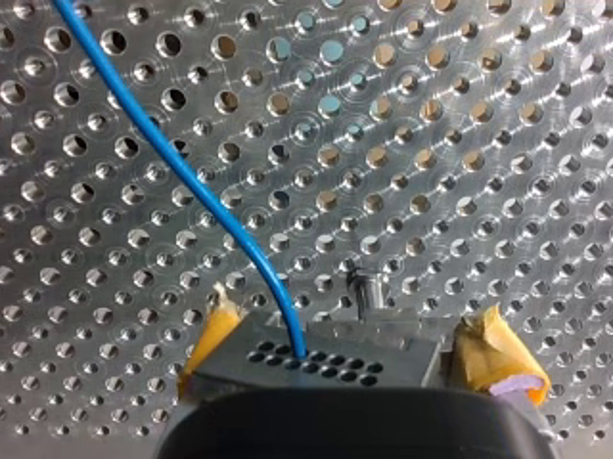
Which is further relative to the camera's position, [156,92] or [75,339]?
[75,339]

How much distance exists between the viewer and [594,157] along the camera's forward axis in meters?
0.234

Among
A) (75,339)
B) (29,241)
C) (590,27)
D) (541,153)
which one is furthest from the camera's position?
(75,339)

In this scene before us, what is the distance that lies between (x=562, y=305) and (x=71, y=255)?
0.227 m

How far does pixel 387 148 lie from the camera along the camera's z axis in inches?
9.29

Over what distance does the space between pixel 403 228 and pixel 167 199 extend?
0.333 feet

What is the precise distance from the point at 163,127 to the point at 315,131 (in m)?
0.060

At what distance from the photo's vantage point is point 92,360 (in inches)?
11.31

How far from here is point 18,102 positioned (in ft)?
0.769

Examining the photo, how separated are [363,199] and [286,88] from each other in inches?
2.20

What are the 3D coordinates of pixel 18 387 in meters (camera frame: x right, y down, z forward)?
(-0.142, 0.078, 0.295)

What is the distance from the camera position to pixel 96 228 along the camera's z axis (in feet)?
0.842

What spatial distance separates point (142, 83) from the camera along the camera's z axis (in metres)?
0.229

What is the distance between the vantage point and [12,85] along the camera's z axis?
0.764 feet

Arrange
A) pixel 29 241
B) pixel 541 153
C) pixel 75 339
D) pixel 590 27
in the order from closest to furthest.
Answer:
1. pixel 590 27
2. pixel 541 153
3. pixel 29 241
4. pixel 75 339

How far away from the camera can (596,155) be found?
9.21 inches

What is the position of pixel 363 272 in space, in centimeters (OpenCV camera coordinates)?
(2.5, 1.9, 25.8)

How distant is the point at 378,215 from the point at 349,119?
44 mm

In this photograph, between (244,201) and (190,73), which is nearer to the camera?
(190,73)

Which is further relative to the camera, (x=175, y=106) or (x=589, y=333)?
(x=589, y=333)

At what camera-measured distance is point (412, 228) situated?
251mm

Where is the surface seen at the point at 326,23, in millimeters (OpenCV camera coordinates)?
(8, -76, 217)

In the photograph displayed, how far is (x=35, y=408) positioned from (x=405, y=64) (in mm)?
247
